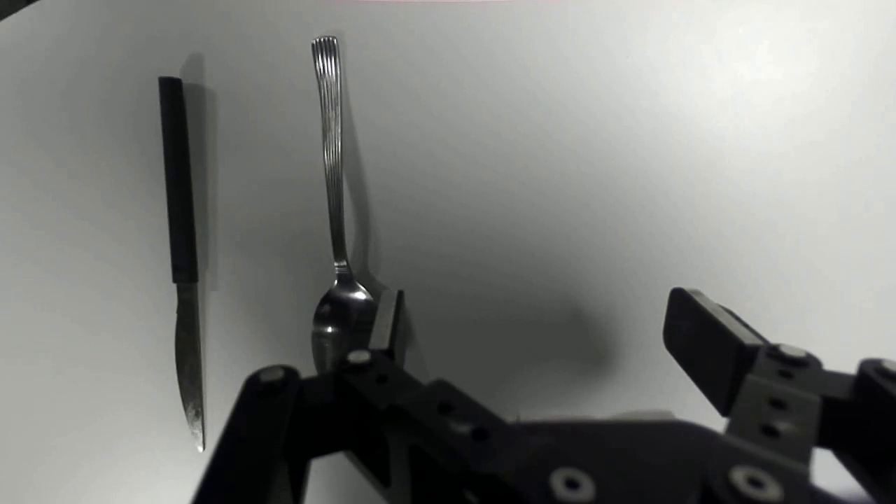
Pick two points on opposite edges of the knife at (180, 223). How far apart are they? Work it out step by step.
Actual span ≈ 20.9 cm
Opposite edges: (172, 77), (194, 437)
Span in pixels = sqrt((194 - 172)^2 + (437 - 77)^2) = 361 px
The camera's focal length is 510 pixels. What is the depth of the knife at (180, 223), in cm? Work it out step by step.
Depth = focal length * actual span / span in pixels = 510 * 20.9 / 361 = 29.5 cm
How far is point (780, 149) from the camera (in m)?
0.216
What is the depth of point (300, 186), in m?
0.268
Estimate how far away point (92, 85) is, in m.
0.286
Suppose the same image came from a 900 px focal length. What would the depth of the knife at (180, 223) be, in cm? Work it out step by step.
Depth = focal length * actual span / span in pixels = 900 * 20.9 / 361 = 52.1 cm
